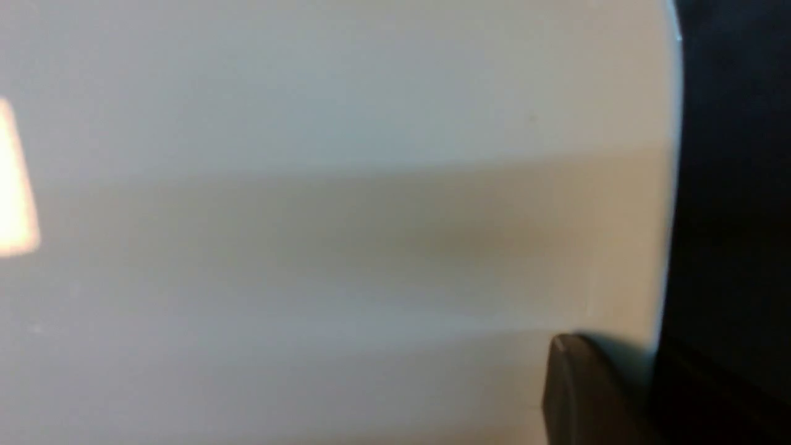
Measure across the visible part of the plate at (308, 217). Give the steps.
True span ≈ 13.5 cm
Edges: (40, 222), (667, 222)
Apparent span = 667 - 40 = 627 px
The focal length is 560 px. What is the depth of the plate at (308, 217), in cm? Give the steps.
Depth = focal length × true span / apparent span = 560 × 13.5 / 627 = 12.1 cm
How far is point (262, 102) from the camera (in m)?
0.116
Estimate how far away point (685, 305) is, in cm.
12.3
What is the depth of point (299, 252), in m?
0.122
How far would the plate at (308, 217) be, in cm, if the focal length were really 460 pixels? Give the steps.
Depth = focal length × true span / apparent span = 460 × 13.5 / 627 = 9.9 cm
